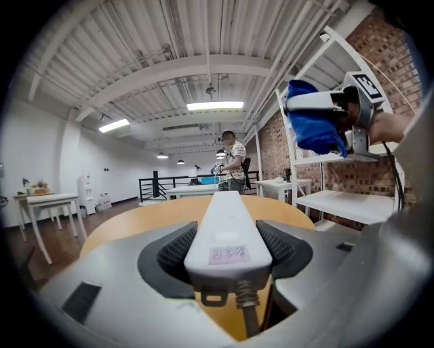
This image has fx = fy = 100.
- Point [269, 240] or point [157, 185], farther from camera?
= point [157, 185]
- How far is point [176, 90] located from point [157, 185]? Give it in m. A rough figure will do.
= 2.6
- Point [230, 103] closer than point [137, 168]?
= yes
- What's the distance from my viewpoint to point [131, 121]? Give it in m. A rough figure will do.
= 2.2
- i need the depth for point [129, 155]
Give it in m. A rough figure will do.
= 2.9
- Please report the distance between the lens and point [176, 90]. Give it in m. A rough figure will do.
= 1.7
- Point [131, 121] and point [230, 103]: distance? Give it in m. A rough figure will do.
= 2.9
